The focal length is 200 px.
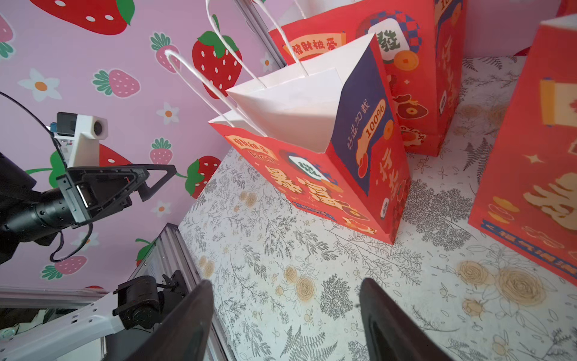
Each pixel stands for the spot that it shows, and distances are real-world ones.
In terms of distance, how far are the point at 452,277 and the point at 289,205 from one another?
1.002 ft

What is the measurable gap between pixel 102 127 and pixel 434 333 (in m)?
0.54

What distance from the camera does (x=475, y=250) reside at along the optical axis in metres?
0.28

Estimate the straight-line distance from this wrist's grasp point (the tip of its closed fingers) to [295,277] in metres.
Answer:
0.33

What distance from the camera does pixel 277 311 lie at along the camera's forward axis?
39.0 centimetres

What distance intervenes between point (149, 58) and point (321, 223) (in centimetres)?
61.9

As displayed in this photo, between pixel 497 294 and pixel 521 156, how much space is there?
0.19 m

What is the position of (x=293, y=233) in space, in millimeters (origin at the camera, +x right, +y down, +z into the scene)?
(18, 115, 442)

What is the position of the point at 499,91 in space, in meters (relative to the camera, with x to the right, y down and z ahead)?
(0.361, -0.134, 0.340)

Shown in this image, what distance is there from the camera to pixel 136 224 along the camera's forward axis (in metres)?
0.69

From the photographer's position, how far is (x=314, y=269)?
1.262 ft

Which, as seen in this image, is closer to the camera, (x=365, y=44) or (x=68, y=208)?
(x=365, y=44)

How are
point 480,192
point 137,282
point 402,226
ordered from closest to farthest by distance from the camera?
point 480,192 → point 402,226 → point 137,282

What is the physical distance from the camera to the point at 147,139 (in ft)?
2.05

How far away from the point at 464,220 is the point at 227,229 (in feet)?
1.67

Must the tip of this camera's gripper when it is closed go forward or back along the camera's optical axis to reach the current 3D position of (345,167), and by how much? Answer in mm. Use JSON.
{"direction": "forward", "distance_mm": 75}

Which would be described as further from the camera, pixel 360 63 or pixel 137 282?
pixel 137 282

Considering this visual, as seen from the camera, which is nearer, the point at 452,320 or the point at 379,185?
the point at 379,185

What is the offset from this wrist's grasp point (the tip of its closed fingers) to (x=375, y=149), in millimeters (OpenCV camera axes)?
(94, -78, 117)

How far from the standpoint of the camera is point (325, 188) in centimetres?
23.4

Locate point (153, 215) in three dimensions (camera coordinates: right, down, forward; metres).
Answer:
(-0.466, 0.127, 0.717)

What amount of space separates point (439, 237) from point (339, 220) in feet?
0.49

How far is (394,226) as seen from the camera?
316mm

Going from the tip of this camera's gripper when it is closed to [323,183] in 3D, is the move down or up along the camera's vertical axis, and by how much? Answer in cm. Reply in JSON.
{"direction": "up", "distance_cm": 4.4}

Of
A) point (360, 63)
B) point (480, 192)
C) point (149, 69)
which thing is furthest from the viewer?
point (149, 69)

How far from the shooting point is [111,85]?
1.752 feet

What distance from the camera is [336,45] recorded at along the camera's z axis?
0.850 feet
